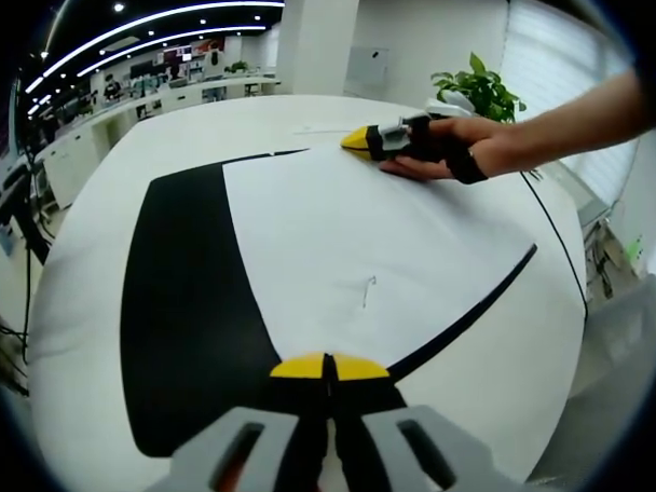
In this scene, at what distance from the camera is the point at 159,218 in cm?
18.9

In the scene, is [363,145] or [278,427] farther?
[363,145]

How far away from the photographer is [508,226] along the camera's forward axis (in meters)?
0.25

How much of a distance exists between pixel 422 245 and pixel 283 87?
3018 mm

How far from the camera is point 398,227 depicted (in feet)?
0.69

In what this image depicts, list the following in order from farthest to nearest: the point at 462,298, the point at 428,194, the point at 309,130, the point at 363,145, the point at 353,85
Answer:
the point at 353,85 → the point at 309,130 → the point at 363,145 → the point at 428,194 → the point at 462,298

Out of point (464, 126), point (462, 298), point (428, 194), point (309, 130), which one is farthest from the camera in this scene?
point (309, 130)

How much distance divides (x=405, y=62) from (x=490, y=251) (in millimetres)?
3158

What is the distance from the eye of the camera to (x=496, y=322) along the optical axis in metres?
0.15

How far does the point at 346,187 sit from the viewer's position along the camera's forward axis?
0.833ft

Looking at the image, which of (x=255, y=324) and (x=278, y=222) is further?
(x=278, y=222)

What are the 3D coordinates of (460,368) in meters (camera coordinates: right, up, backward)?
(0.091, -0.084, -0.120)

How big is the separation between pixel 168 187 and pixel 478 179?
1.202ft

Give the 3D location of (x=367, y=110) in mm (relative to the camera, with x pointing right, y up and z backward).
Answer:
(143, 494, -717)

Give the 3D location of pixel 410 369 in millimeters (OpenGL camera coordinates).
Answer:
(52, -77, -120)

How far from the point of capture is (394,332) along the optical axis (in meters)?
0.13

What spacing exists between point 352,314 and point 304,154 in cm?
25.1

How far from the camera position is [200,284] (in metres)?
0.14

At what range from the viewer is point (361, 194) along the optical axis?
245 millimetres

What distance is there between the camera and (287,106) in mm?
620

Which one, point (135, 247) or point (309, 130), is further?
point (309, 130)

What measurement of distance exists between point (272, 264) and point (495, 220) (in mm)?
291

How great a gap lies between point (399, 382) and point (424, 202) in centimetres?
20.3
